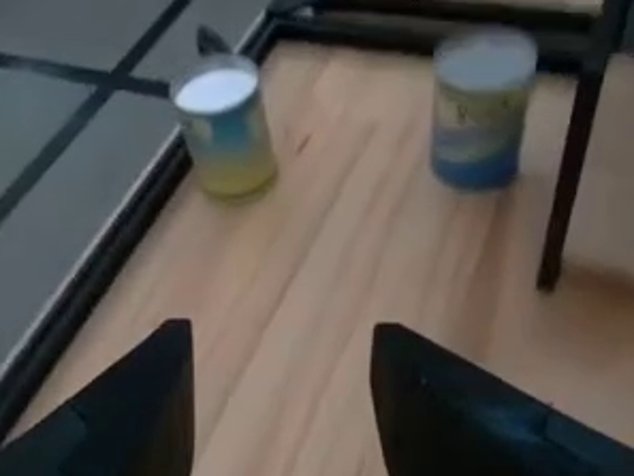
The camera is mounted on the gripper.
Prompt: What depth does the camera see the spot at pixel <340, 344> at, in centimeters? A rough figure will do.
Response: I'd estimate 47 centimeters.

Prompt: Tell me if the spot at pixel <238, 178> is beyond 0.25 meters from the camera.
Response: Yes.

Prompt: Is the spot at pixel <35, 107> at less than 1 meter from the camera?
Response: No.

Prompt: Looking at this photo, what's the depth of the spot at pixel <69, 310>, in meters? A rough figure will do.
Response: The camera is 0.49 meters from the spot at pixel <69, 310>.

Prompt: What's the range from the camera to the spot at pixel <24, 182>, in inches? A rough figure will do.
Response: It's 74 inches away.

